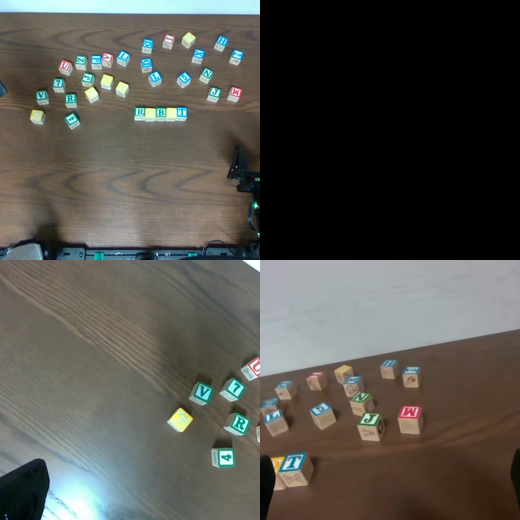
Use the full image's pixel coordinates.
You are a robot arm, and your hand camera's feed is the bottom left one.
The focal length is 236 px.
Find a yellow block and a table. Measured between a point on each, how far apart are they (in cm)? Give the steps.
Yellow block: at (180, 419), depth ~ 39.5 cm
Table: at (172, 502), depth ~ 39.6 cm
Difference in the image plane ~ 14.2 cm
Depth difference = 39.6 - 39.5 = 0.1 cm
Distance = sqrt(difference in the image plane**2 + depth difference**2) = sqrt(14.2**2 + 0.1**2) = 14.2 cm
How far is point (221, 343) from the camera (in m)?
0.466
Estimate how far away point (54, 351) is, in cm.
42.0
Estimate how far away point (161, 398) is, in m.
0.429
